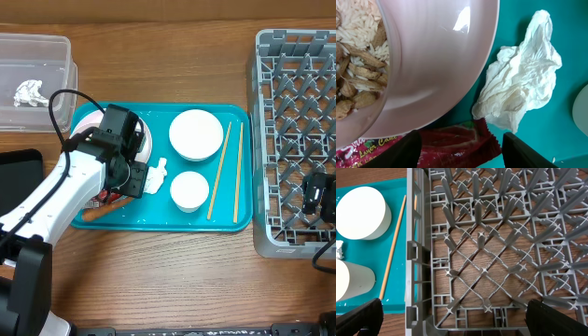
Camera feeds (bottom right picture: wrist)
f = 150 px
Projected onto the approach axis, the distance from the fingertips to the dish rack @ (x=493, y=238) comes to 22.0 cm.
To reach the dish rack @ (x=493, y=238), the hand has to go right.
